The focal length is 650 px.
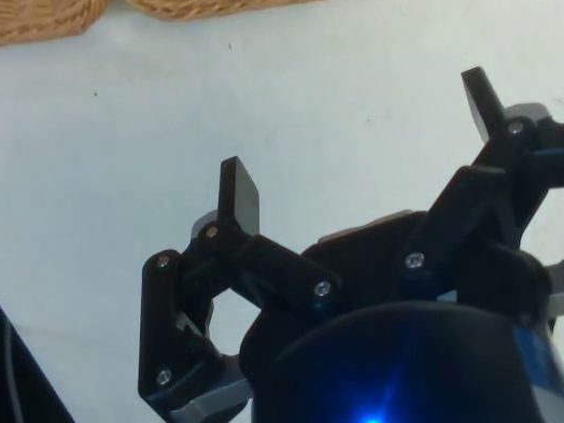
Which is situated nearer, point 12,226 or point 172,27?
point 172,27

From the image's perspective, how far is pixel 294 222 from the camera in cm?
59.2

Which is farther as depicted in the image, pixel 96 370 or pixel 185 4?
pixel 96 370

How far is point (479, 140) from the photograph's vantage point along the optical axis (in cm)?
53.7

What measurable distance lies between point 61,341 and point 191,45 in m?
0.38

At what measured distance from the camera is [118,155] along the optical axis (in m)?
0.55

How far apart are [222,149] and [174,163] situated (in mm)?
43

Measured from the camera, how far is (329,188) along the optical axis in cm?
56.8

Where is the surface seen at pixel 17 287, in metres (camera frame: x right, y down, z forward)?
(-0.261, 0.076, 0.646)

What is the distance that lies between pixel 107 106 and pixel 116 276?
19.1 centimetres

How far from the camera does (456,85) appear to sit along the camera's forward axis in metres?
0.51

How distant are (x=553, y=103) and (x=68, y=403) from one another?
2.007 feet

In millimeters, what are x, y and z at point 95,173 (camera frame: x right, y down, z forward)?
(-159, -32, 557)

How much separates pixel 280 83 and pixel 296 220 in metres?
0.14

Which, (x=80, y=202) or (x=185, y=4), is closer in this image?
(x=185, y=4)

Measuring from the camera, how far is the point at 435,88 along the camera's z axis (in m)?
0.51

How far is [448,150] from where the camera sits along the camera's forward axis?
0.54 metres

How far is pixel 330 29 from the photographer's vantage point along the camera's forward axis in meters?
0.48

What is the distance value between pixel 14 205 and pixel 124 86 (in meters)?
0.17

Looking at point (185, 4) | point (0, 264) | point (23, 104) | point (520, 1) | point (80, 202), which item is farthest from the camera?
point (0, 264)

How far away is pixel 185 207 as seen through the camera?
0.58 metres

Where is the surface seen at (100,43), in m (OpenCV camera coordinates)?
(-0.133, -0.123, 0.482)

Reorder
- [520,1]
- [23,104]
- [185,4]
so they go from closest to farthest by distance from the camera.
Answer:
1. [185,4]
2. [520,1]
3. [23,104]
